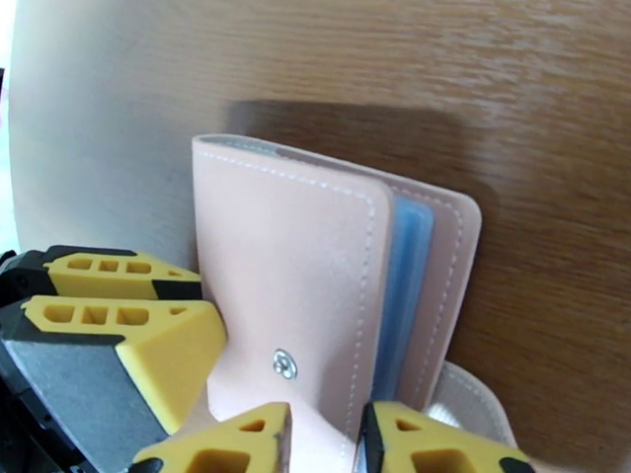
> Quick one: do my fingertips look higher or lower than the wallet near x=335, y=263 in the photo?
Lower.
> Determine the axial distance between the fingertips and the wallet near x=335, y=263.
1.3cm.
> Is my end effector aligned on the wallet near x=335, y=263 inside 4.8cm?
yes
